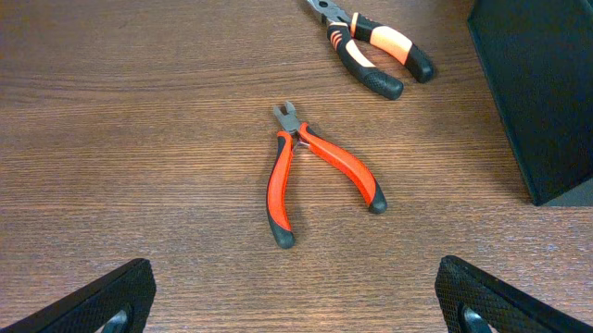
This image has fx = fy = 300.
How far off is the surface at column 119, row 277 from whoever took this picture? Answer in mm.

The camera is 78 millimetres from the surface at column 119, row 277.

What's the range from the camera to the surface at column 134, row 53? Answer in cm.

28.6 centimetres or so.

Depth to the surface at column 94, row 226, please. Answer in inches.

Estimated at 8.0 inches.

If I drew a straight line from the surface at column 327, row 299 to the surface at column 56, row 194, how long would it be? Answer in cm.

Approximately 20.7 centimetres.

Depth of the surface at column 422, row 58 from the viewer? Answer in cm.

I'd say 23.4 centimetres.

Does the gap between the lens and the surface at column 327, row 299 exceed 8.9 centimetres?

Yes.

